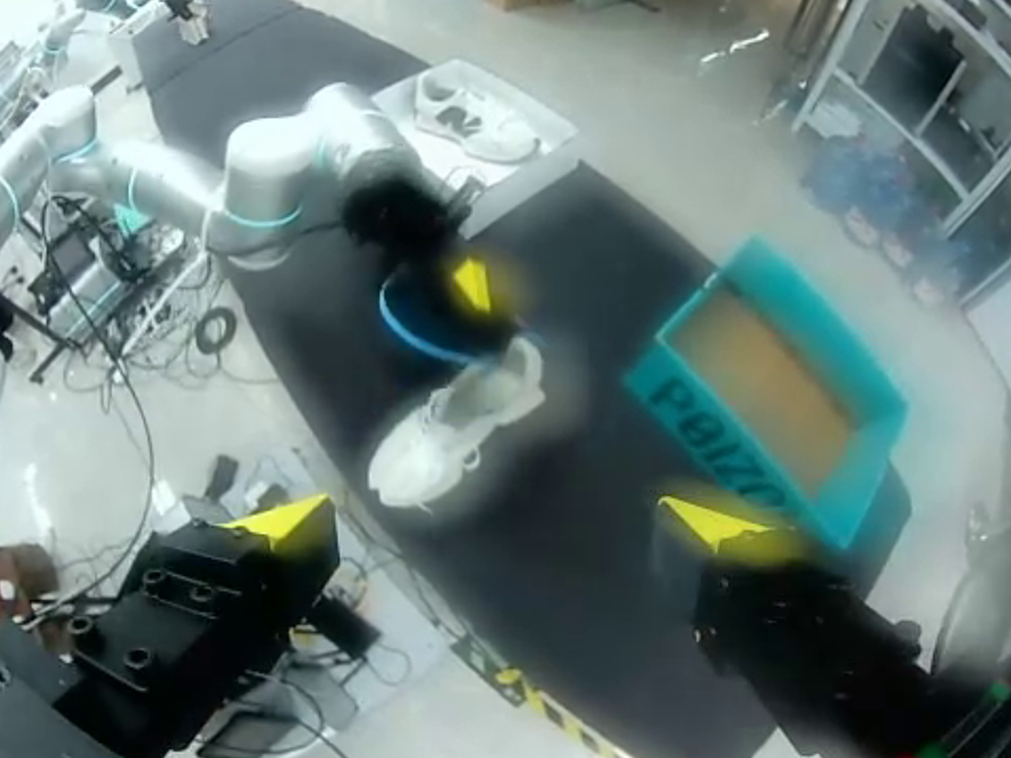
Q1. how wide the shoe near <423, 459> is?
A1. 87 mm

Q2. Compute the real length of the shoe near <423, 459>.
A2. 280 mm

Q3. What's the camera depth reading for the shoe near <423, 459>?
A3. 529 mm

